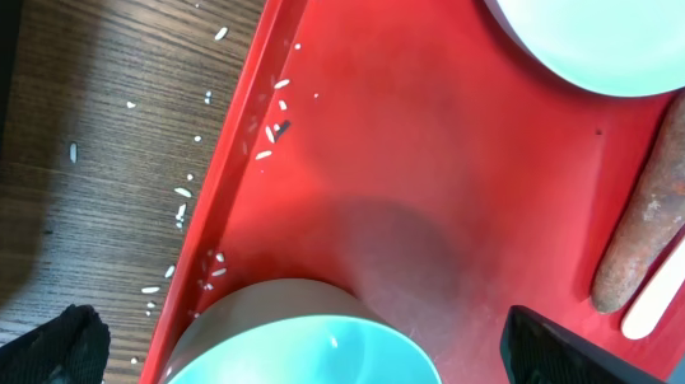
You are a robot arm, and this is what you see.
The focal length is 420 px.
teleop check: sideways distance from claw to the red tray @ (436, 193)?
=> 60 millimeters to the right.
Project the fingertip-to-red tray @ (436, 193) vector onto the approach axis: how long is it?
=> 94 millimeters.
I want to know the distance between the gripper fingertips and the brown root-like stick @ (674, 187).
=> 201 millimeters.
